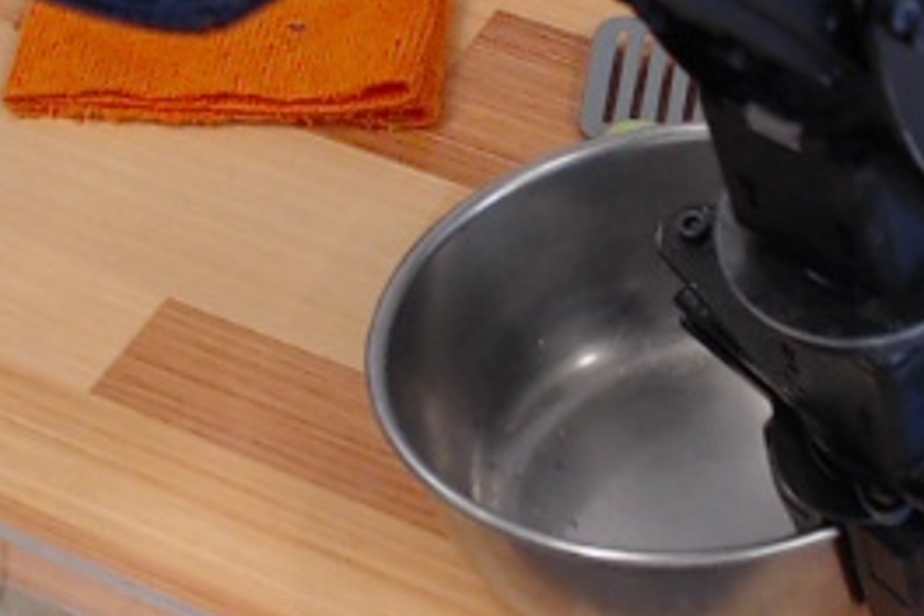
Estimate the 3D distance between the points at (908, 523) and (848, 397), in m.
0.03
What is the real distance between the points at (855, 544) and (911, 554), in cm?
4.1
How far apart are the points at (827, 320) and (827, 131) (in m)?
0.03
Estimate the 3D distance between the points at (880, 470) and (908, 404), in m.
0.02
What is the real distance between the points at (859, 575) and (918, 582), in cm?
4.7
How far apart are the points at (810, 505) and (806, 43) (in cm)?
13.7
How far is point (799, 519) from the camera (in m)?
0.36
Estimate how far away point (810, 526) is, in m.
0.36
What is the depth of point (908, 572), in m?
0.33
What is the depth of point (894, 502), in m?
0.33
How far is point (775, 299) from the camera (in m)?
0.28
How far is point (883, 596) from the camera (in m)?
0.35
